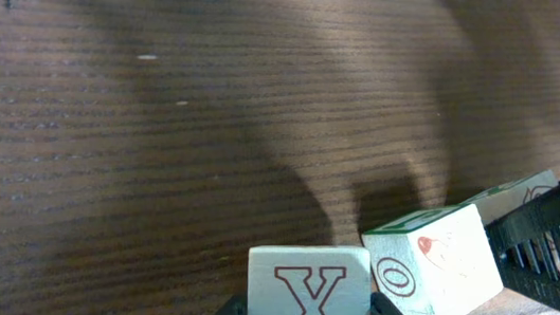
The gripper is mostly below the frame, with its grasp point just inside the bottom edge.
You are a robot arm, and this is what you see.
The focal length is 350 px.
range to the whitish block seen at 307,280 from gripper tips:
1.5 centimeters
